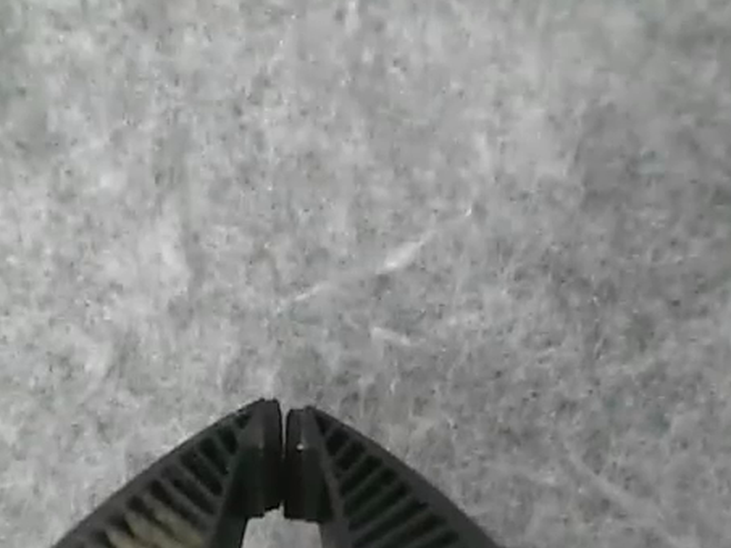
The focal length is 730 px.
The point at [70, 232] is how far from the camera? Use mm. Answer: Approximately 139 millimetres.
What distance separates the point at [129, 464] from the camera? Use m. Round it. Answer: I'd say 0.13 metres.
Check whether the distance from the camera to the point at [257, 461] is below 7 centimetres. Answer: no
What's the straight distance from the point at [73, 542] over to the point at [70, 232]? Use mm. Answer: Around 69 millimetres, point to point.
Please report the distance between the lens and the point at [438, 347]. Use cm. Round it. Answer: Roughly 14 centimetres.
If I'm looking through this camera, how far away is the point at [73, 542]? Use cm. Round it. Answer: Maybe 9 centimetres.
